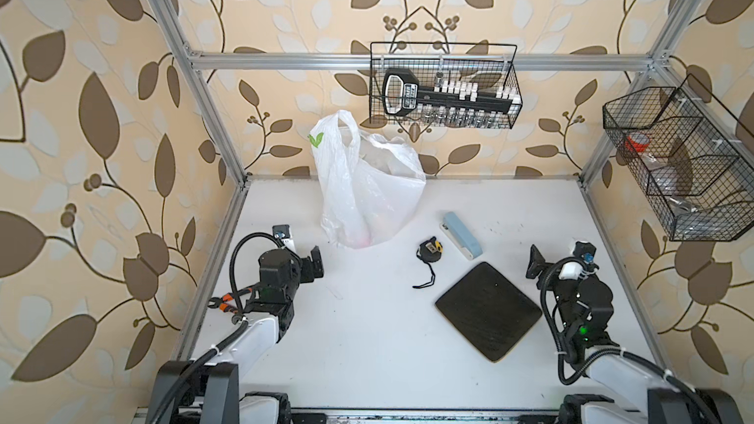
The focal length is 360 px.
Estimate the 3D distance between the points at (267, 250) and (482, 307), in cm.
56.1
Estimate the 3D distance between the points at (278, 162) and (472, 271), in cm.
71.7
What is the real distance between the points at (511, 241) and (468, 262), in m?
0.148
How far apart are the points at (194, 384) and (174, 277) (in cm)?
55.1
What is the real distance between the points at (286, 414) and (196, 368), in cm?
28.4
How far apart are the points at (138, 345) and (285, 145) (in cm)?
67.1
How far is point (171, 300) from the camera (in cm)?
90.2
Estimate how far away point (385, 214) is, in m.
1.011
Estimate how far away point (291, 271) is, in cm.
72.6
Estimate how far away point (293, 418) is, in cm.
71.2
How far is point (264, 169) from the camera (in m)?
1.252
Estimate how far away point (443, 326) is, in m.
0.898
